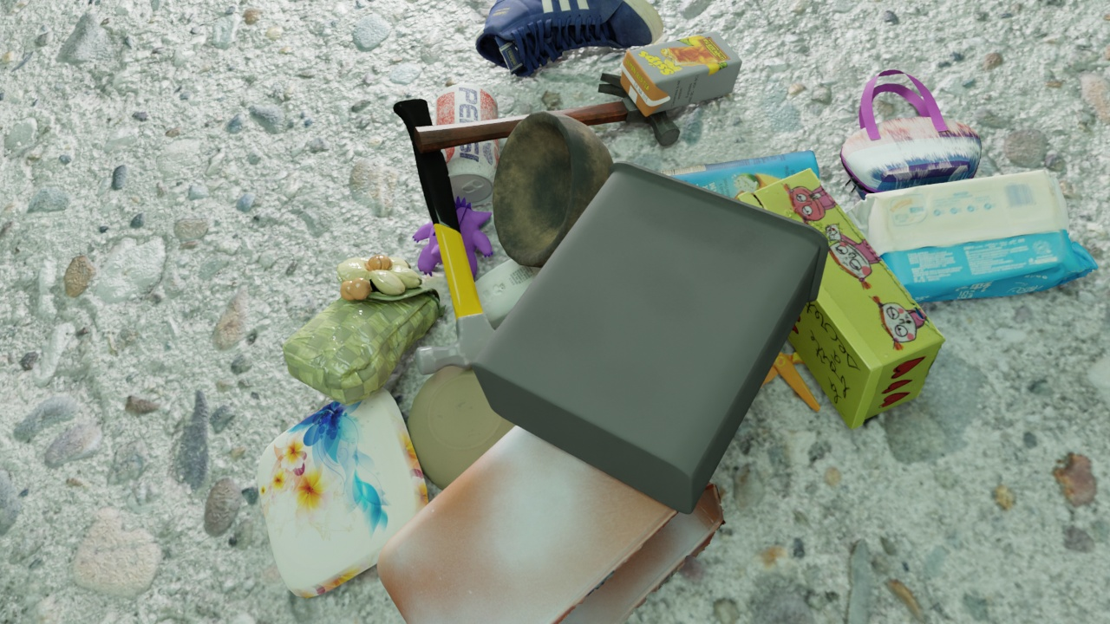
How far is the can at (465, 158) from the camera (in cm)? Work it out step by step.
Edge pixels: (464, 84), (470, 203)
True span: about 14.4 cm
Span in the image = sqrt((470 - 464)^2 + (203 - 84)^2) = 119 px
Focal length: about 800 px
Distance from the camera = focal length * true span / span in the image = 800 * 14.4 / 119 = 96.8 cm
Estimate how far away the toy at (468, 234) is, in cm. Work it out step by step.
Edge pixels: (419, 269), (490, 213)
True span: about 10.6 cm
Span in the image = sqrt((490 - 419)^2 + (269 - 213)^2) = 90 px
Distance from the camera = focal length * true span / span in the image = 800 * 10.6 / 90 = 94.2 cm
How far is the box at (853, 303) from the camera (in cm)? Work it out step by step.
Edge pixels: (760, 188), (911, 400)
True span: about 24.6 cm
Span in the image = sqrt((911 - 760)^2 + (400 - 188)^2) = 260 px
Distance from the camera = focal length * true span / span in the image = 800 * 24.6 / 260 = 75.7 cm
